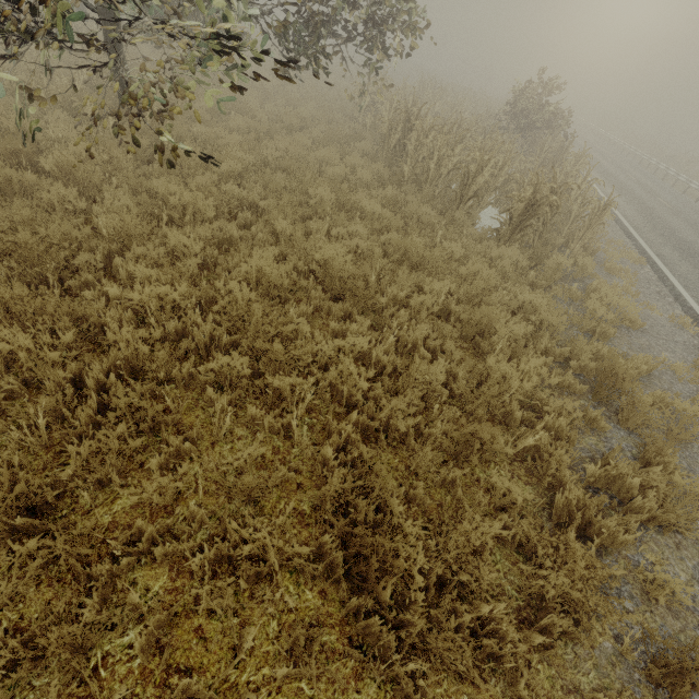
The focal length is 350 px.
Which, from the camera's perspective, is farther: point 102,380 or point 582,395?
point 582,395

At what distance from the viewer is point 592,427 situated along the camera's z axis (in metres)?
4.55

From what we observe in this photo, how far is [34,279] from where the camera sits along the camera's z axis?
410 centimetres

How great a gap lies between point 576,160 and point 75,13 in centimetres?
1502

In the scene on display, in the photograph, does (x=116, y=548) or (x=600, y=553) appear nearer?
(x=116, y=548)

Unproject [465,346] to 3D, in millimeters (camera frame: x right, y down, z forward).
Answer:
(1830, -43, 5500)

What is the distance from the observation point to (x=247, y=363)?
3770 mm

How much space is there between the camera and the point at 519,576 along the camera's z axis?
3.06 metres

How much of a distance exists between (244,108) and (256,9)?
8231 millimetres

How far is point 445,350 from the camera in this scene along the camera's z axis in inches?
210

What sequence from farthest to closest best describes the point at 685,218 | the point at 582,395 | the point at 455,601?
the point at 685,218
the point at 582,395
the point at 455,601

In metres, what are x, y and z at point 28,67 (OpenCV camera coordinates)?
(-8.13, -7.16, 8.86)

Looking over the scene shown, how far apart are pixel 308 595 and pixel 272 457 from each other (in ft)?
3.96

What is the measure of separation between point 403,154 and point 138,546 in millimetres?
11712

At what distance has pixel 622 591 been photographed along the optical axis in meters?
3.12

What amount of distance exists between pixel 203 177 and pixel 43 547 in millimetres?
6008

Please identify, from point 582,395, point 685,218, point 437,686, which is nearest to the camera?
point 437,686

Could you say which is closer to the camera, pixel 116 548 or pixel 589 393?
pixel 116 548

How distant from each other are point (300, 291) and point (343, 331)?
1.18 metres

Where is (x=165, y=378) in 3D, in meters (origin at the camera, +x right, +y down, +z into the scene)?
(-1.96, 0.31, 3.73)

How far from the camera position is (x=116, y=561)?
101 inches

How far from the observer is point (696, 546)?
11.8 ft

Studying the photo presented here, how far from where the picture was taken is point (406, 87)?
17750 millimetres
